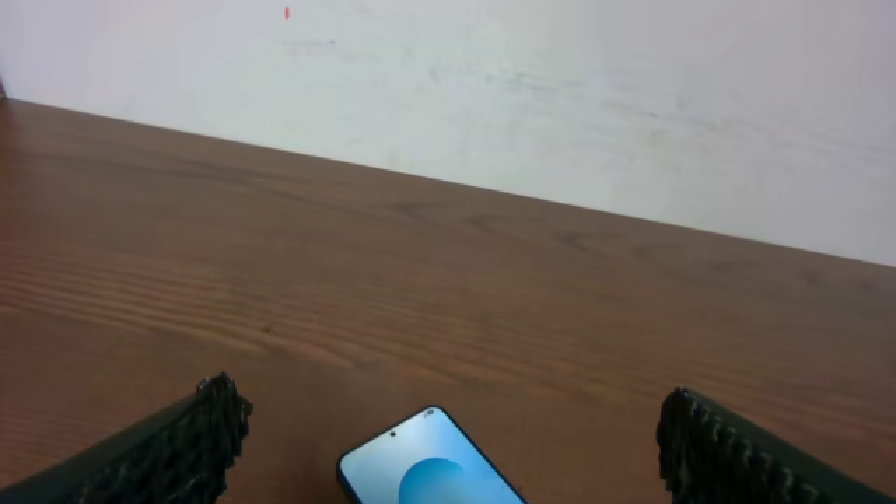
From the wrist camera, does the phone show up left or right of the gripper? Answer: left
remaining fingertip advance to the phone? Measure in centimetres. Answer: about 10.5cm
